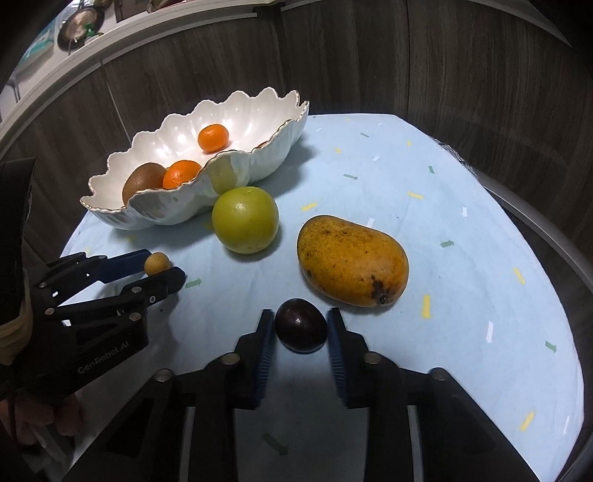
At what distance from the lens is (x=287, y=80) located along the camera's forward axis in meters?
0.500

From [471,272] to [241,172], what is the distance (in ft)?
0.595

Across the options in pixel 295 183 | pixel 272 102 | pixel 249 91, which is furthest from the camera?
pixel 249 91

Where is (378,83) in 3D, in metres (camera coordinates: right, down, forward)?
(0.152, -0.333, 0.330)

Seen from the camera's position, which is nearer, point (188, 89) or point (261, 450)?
point (261, 450)

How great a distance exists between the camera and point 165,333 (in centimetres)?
13.1

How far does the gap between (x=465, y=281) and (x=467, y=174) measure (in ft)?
0.476

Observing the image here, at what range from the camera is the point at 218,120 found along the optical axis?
300mm

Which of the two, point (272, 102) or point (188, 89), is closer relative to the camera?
point (272, 102)

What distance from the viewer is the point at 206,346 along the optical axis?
12.4cm

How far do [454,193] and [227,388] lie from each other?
0.232 m

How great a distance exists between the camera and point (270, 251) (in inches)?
6.52

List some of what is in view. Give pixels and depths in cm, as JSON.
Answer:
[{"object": "round counter", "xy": [408, 178], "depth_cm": 20.1}, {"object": "dark plum", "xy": [301, 324], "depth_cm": 10.6}, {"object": "yellow mango", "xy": [352, 265], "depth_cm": 11.0}]

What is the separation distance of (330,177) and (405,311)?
148 millimetres

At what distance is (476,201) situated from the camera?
16.6 centimetres

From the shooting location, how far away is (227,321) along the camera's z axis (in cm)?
13.4

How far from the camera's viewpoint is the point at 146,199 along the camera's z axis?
12.8 centimetres

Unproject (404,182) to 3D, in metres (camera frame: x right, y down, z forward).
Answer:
(0.102, -0.070, 0.197)
